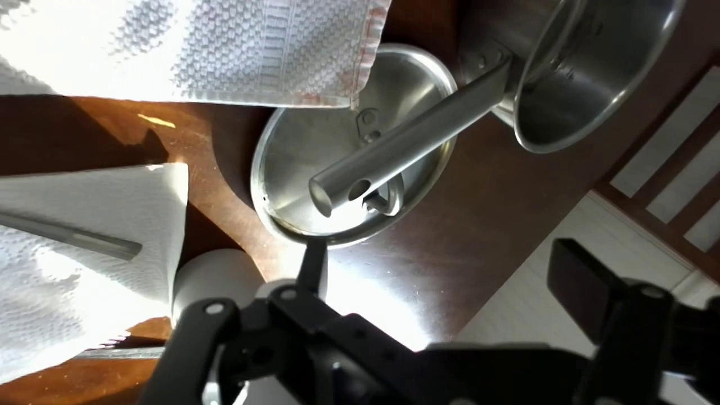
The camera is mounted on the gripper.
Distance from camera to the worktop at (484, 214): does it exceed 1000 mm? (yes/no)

No

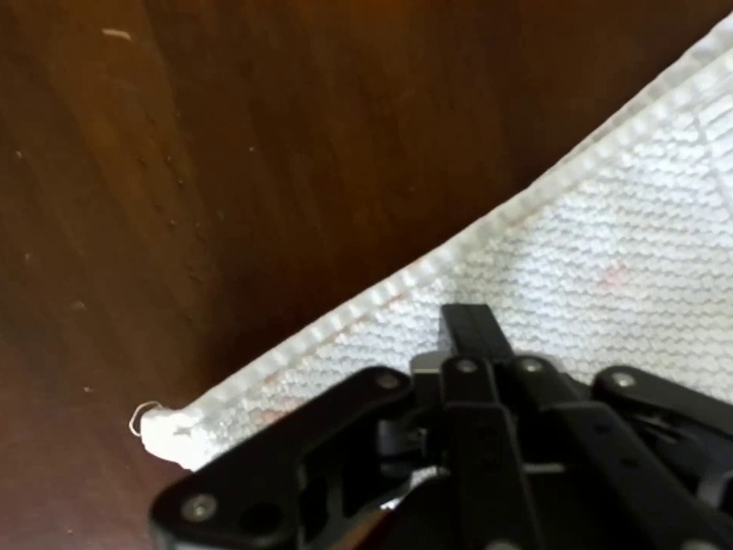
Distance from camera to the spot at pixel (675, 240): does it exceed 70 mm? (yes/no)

Yes

